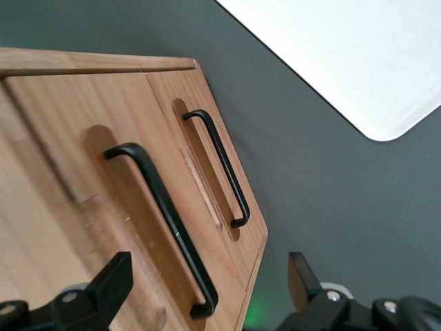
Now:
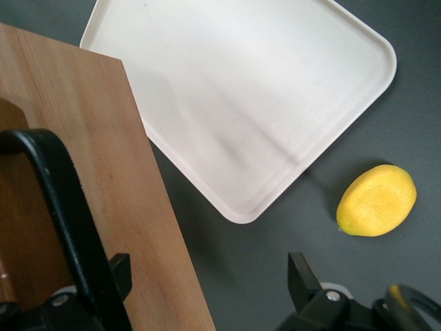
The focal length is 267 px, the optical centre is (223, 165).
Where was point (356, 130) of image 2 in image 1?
out of view
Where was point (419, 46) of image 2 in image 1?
out of view
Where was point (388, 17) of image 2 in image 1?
out of view
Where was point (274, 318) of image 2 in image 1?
[397, 224]
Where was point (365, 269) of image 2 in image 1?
out of view
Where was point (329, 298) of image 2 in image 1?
on the gripper
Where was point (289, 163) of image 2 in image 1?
out of view
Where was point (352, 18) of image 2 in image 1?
out of view
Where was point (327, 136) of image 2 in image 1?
out of view
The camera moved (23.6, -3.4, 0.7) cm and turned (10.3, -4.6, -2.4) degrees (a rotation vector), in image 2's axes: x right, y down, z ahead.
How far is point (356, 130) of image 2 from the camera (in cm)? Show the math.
Match in image 1: out of view, so can't triangulate
Depth by eye ≈ 28.7 cm
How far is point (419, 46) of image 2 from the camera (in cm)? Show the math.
Match in image 1: out of view, so can't triangulate
Depth by eye ≈ 25.3 cm
